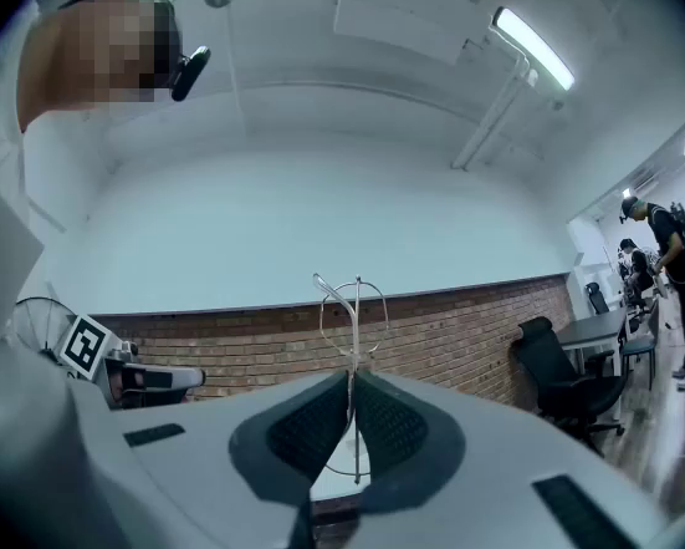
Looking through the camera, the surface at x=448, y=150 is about 6.5 ft away.
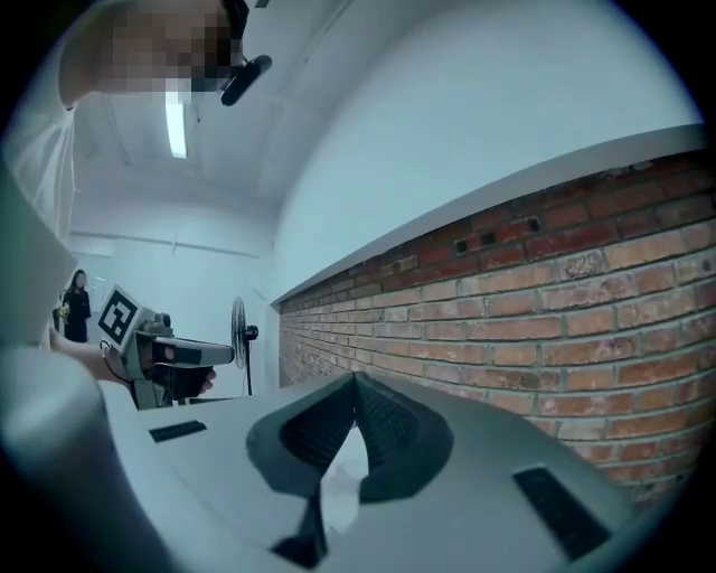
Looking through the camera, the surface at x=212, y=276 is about 6.0 ft away.
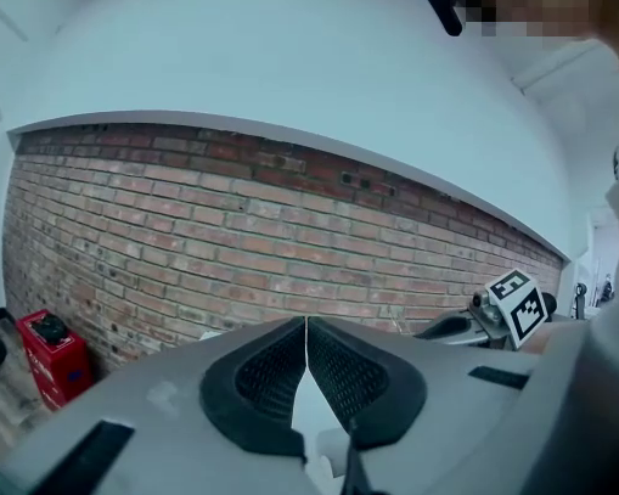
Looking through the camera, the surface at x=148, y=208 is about 1.7 ft away.
